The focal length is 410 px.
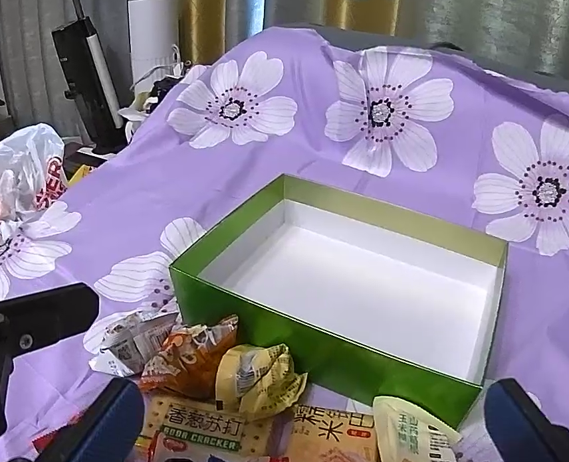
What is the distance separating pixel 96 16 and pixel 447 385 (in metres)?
1.741

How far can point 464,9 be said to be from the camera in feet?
2.783

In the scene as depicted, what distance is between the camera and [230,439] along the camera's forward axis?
0.264 m

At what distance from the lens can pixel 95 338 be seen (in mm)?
358

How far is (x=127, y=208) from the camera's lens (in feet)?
1.763

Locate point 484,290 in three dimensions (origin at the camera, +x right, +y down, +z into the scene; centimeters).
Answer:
(22.0, 6.3, 41.0)

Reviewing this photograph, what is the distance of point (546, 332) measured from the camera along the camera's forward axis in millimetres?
349

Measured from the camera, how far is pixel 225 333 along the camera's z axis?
310 millimetres

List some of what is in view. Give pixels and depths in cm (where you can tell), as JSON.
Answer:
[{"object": "orange cracker pack", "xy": [331, 453], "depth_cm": 24.2}, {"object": "soda cracker pack", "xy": [201, 423], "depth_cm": 27.5}, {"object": "corn snack bag", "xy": [414, 450], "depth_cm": 23.6}, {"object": "green box", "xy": [251, 297]}]

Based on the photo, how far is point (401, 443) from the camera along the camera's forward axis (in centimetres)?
23.9

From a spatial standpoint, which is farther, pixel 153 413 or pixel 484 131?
pixel 484 131

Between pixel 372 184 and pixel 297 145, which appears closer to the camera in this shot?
pixel 372 184

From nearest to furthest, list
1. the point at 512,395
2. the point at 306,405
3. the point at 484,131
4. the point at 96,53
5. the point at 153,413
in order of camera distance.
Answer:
the point at 512,395 < the point at 153,413 < the point at 306,405 < the point at 484,131 < the point at 96,53

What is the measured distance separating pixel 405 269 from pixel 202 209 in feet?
0.866

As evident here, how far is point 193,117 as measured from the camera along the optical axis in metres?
0.732

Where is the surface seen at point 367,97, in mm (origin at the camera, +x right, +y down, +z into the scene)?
(133, -222, 640)

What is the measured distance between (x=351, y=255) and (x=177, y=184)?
28.1 centimetres

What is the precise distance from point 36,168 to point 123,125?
750 mm
